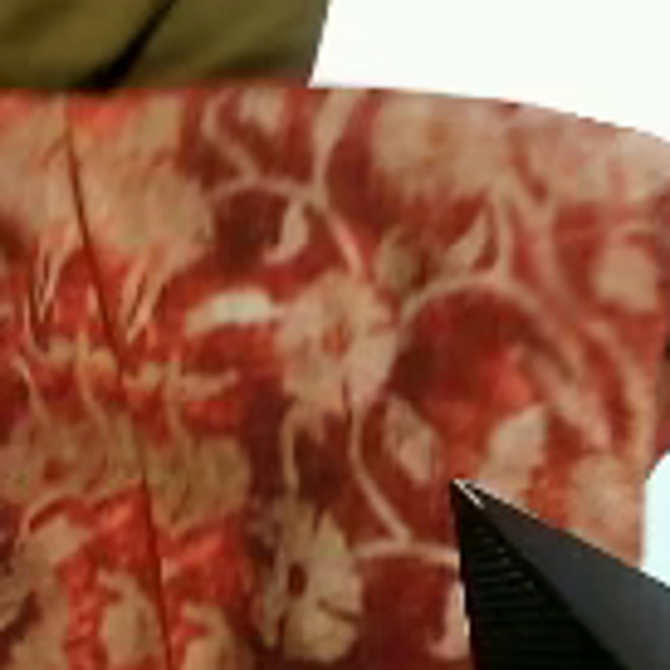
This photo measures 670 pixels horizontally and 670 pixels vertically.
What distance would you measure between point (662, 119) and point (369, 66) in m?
0.103

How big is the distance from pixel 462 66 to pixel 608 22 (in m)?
0.050

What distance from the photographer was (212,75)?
1.385ft

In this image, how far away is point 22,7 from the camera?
1.441 feet

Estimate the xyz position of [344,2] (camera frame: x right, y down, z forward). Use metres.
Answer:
(0.003, -0.124, 0.427)

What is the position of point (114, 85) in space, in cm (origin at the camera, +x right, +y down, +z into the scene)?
(-8.5, -9.7, 43.2)

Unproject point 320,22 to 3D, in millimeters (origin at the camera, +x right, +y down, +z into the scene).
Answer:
(-6, -114, 418)

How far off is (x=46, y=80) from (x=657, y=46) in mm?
222

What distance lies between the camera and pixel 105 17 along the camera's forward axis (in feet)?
1.419

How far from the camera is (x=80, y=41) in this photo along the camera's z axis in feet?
1.424

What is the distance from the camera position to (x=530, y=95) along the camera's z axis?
0.404m

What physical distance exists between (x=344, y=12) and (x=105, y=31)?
3.63 inches

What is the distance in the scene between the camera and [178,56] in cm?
42.7

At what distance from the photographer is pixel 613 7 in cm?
40.0

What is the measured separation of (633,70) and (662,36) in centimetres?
1.4

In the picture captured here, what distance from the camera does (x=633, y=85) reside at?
1.297 feet

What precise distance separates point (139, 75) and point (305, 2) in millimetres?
69

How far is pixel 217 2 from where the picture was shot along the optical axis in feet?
1.397
